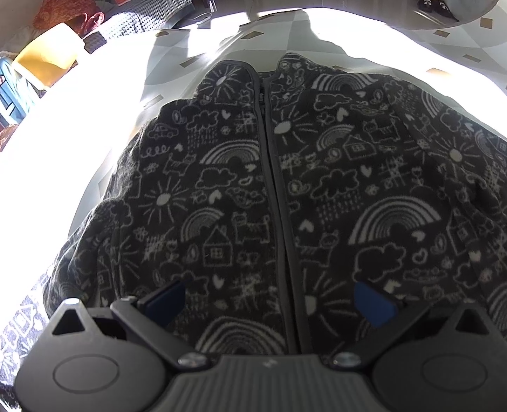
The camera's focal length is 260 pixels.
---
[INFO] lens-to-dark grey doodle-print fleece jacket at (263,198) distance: 21.7 cm
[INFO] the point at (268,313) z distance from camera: 16.6 cm
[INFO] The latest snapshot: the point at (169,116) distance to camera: 26.7 cm
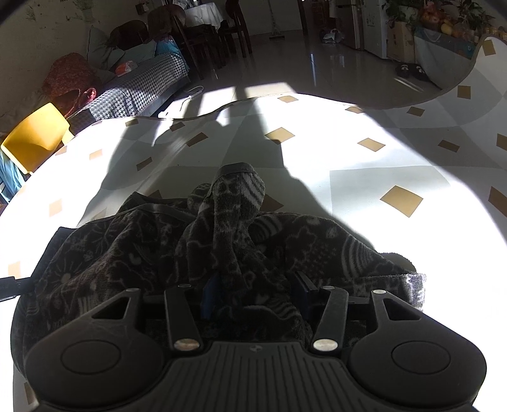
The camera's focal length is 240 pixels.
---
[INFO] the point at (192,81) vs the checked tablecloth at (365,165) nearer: the checked tablecloth at (365,165)
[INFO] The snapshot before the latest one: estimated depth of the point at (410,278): 15.6 cm
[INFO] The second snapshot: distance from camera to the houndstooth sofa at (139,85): 102.6 cm
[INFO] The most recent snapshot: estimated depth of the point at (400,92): 100.0 cm
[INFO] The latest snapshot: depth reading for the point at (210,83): 151.1 cm
